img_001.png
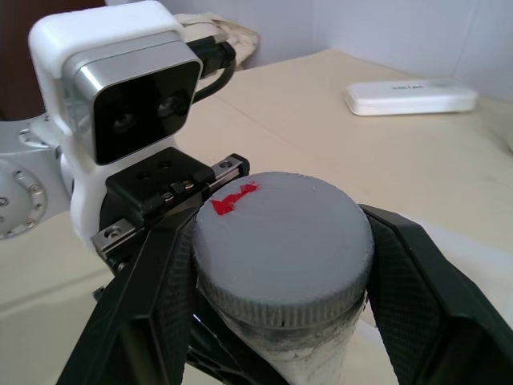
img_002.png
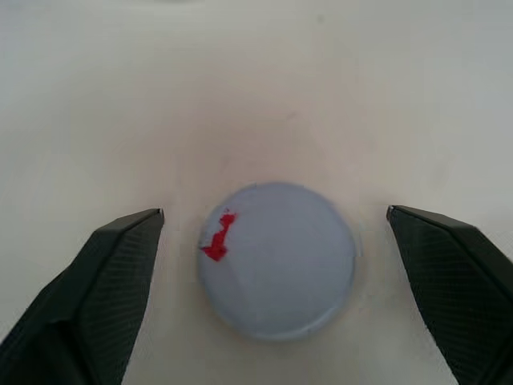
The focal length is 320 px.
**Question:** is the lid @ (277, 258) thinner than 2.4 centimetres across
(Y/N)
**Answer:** N

